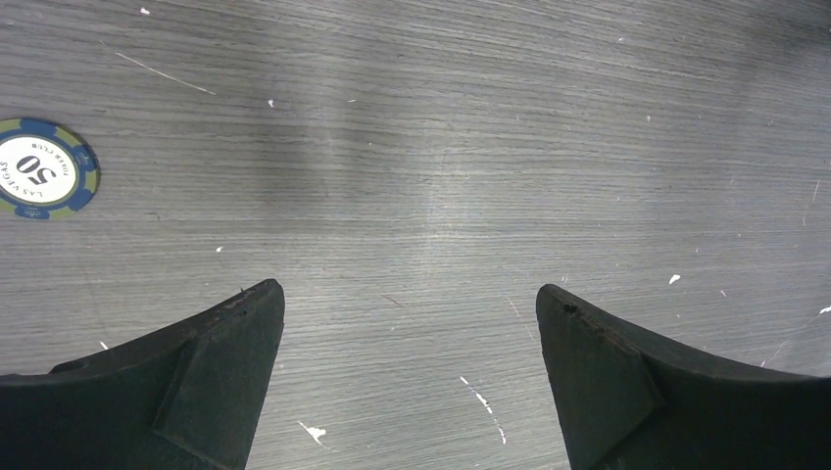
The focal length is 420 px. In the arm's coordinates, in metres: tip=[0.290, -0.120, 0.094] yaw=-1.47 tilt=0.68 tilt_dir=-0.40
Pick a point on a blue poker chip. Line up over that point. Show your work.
Blue poker chip: pixel (50, 171)
Spot straight below the gripper: (354, 230)
Gap right in the picture ≈ -0.123 m
Gap up in the picture ≈ 0.039 m
Picture right, in the arm's axes = (cos(yaw), sin(yaw)) = (cos(-1.47), sin(-1.47)) = (0.101, -0.995)
Picture up, in the arm's axes = (-sin(yaw), cos(yaw)) = (0.995, 0.101)
Move = gap right × picture right + gap up × picture up = -0.123 × (0.101, -0.995) + 0.039 × (0.995, 0.101) = (0.026, 0.126) m
Goal = tip + move = (0.290, -0.120) + (0.026, 0.126) = (0.316, 0.006) m
Distance to move = √(0.026² + 0.126²) = 0.129 m
Lined up already (within 0.02 m)? 0.129 ≥ 0.02, so no
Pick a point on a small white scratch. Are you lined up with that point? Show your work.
Small white scratch: pixel (120, 54)
Spot straight below the gripper: (354, 230)
Gap right in the picture ≈ -0.091 m
Gap up in the picture ≈ 0.083 m
Picture right, in the arm's axes = (cos(yaw), sin(yaw)) = (cos(-1.47), sin(-1.47)) = (0.101, -0.995)
Picture up, in the arm's axes = (-sin(yaw), cos(yaw)) = (0.995, 0.101)
Move = gap right × picture right + gap up × picture up = -0.091 × (0.101, -0.995) + 0.083 × (0.995, 0.101) = (0.073, 0.099) m
Goal = tip + move = (0.290, -0.120) + (0.073, 0.099) = (0.363, -0.021) m
Distance to move = √(0.073² + 0.099²) = 0.123 m
Lined up (within 0.02 m)? 0.123 ≥ 0.02, so no
